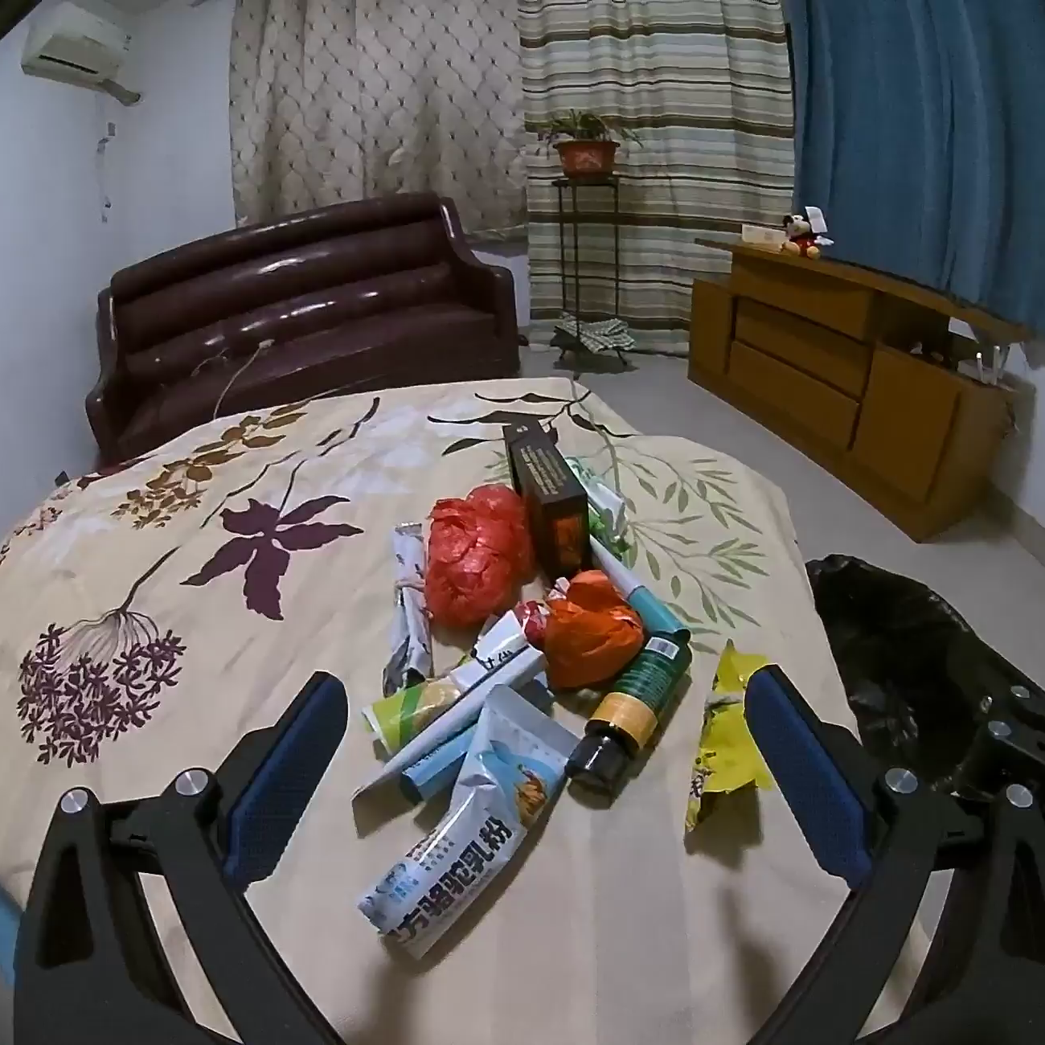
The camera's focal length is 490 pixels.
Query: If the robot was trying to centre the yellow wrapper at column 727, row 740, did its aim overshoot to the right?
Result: no
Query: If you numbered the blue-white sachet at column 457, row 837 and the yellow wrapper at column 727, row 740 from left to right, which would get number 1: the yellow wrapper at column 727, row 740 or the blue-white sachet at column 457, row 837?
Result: the blue-white sachet
